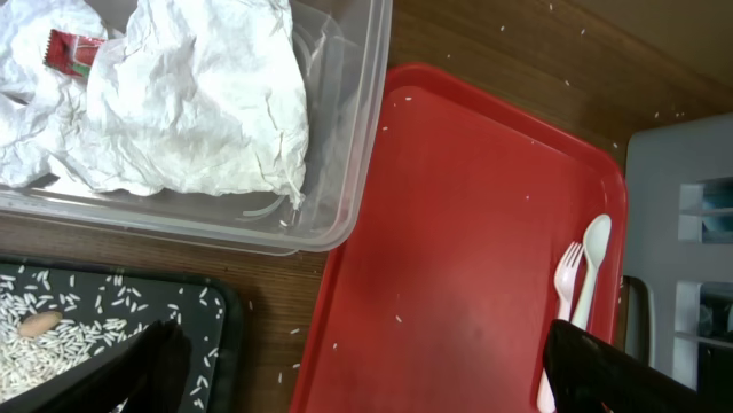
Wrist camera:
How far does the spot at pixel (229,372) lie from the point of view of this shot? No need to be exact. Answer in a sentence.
The camera depth at the spot at pixel (229,372) is 10 inches.
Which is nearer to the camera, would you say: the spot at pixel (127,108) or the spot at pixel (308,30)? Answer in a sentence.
Depth-wise, of the spot at pixel (127,108) and the spot at pixel (308,30), the nearer is the spot at pixel (127,108).
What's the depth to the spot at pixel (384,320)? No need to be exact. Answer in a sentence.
The spot at pixel (384,320) appears at a camera distance of 11 inches.
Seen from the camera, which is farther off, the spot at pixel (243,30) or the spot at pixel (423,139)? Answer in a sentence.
In this photo, of the spot at pixel (243,30) and the spot at pixel (423,139), the more distant one is the spot at pixel (423,139).
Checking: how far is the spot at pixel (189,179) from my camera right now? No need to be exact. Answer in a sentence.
The spot at pixel (189,179) has a depth from the camera of 9 inches.
